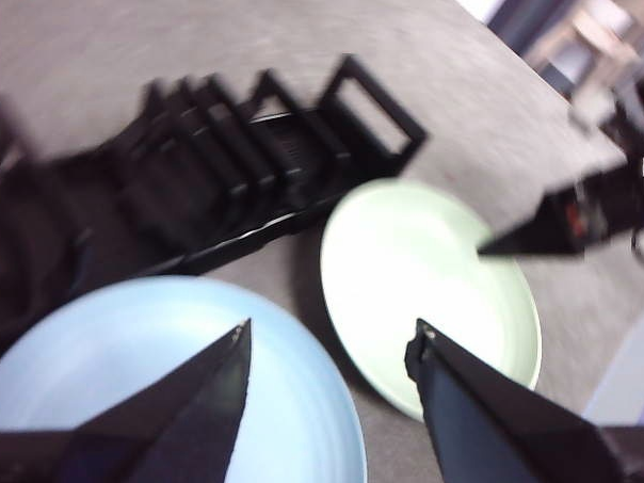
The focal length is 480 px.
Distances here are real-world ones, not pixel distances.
distance between pixel 374,46 and pixel 613,258 ... 414 millimetres
pixel 320,348 depth from viewpoint ... 322 millimetres
Euclidean distance pixel 9,292 to pixel 385,409 ... 239 millimetres
pixel 460,338 camera range ... 396 millimetres
